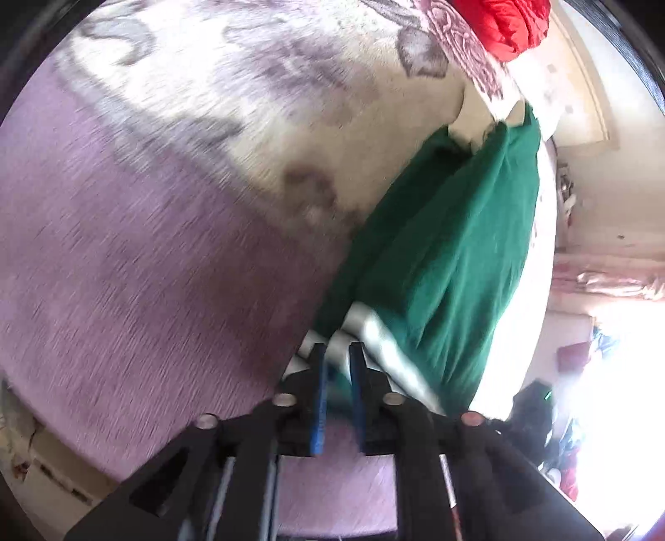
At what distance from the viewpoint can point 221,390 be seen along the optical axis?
131 millimetres

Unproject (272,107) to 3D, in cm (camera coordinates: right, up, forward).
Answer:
(-4.5, 12.6, 14.9)

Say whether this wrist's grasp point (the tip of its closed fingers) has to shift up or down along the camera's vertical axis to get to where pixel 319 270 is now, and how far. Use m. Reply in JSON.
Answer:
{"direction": "up", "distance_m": 0.042}

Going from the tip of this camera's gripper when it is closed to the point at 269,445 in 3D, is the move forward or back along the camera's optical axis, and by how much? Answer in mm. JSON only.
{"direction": "back", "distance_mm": 73}

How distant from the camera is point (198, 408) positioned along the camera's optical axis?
0.399ft

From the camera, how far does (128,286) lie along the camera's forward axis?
104 mm

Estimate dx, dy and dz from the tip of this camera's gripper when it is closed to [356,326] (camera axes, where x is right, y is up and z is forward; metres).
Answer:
(0.012, 0.011, 0.006)

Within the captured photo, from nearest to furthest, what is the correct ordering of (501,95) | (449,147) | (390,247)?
(390,247), (449,147), (501,95)

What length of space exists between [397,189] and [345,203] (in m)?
0.052

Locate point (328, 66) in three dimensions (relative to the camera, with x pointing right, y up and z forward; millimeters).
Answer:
(-6, 198, 172)

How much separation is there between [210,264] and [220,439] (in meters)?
0.097

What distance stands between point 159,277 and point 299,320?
0.090 m

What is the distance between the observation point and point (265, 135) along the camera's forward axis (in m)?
0.148

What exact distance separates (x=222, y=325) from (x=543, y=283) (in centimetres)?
73.1

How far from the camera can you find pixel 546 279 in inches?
21.33

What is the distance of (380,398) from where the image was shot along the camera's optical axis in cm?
7.9

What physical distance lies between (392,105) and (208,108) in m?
0.186

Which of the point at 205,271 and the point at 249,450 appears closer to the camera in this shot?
the point at 249,450

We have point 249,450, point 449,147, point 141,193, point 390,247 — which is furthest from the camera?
point 449,147

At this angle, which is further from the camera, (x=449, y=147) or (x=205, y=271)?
(x=449, y=147)

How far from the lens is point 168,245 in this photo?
0.386ft

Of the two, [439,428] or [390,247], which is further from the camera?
[390,247]

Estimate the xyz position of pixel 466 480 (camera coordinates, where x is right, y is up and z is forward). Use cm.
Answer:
(3.5, -5.3, 4.5)

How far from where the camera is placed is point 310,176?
0.556 ft

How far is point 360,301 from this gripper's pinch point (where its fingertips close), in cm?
3.8

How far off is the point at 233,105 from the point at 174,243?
101mm

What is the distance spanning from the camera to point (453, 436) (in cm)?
6.4
